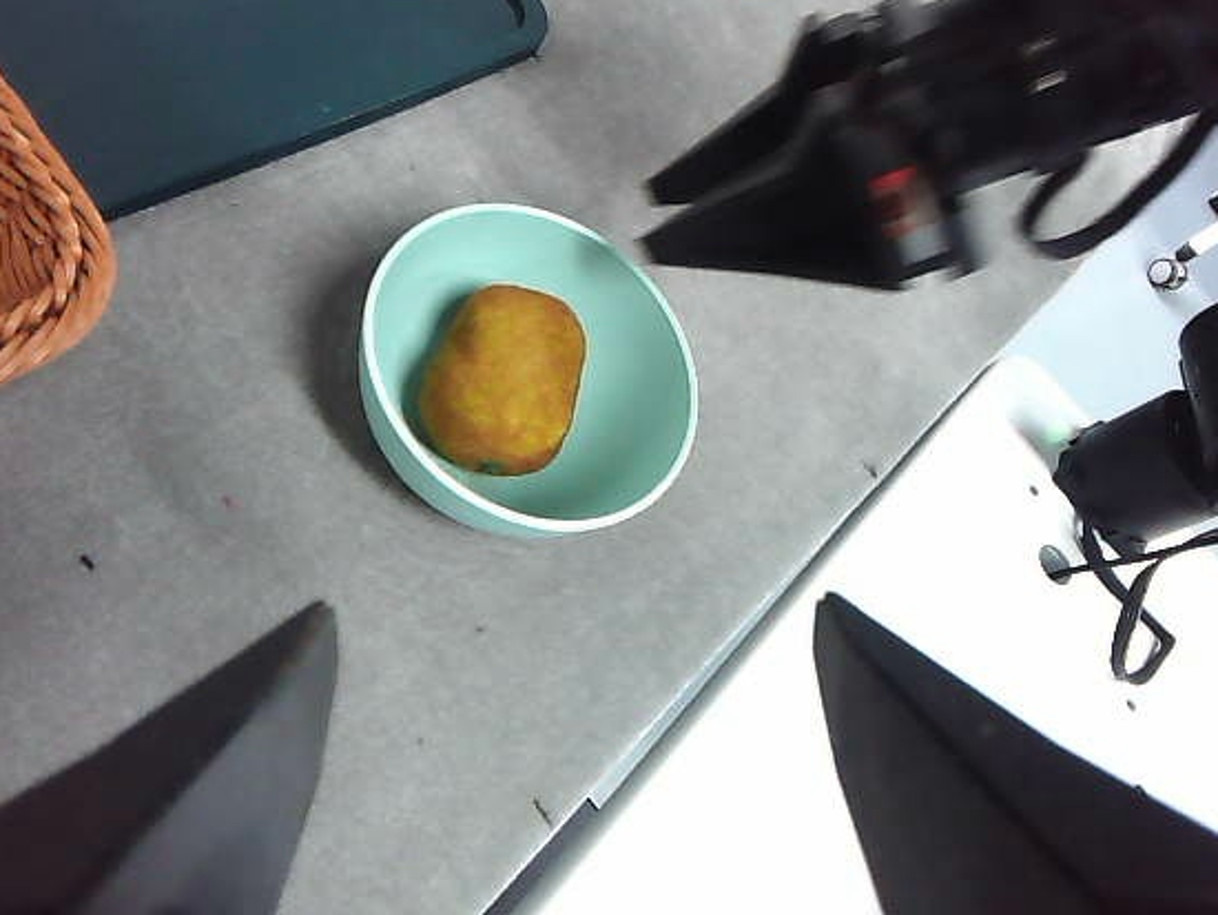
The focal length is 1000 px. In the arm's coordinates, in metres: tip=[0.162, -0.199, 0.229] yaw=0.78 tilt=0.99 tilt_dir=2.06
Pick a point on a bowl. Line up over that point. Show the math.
Bowl: at (623, 450)
Where the gripper would land: (281, 860)
Offset right in the image ≈ 0.091 m
Offset up in the image ≈ 0.133 m
Image right, in the arm's axes = (cos(yaw), sin(yaw)) = (cos(0.78), sin(0.78)) = (0.711, 0.703)
Image up, in the arm's axes = (-sin(yaw), cos(yaw)) = (-0.703, 0.711)
Move = offset right × image right + offset up × image up = 0.091 × (0.711, 0.703) + 0.133 × (-0.703, 0.711) = (-0.029, 0.159) m
New position = tip + move = (0.162, -0.199) + (-0.029, 0.159) = (0.133, -0.040) m
Length of the move = √((-0.029)² + 0.159²) = 0.162 m
Lined up to begin with (within 0.02 m)? 0.162 ≥ 0.02, so no
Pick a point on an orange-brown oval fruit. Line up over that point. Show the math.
Orange-brown oval fruit: at (506, 366)
Where the gripper would land: (281, 860)
Offset right in the image ≈ 0.040 m
Offset up in the image ≈ 0.146 m
Image right, in the arm's axes = (cos(yaw), sin(yaw)) = (cos(0.78), sin(0.78)) = (0.711, 0.703)
Image up, in the arm's axes = (-sin(yaw), cos(yaw)) = (-0.703, 0.711)
Move = offset right × image right + offset up × image up = 0.040 × (0.711, 0.703) + 0.146 × (-0.703, 0.711) = (-0.074, 0.132) m
New position = tip + move = (0.162, -0.199) + (-0.074, 0.132) = (0.088, -0.067) m
Length of the move = √((-0.074)² + 0.132²) = 0.151 m
Lined up to begin with (within 0.02 m)? 0.151 ≥ 0.02, so no
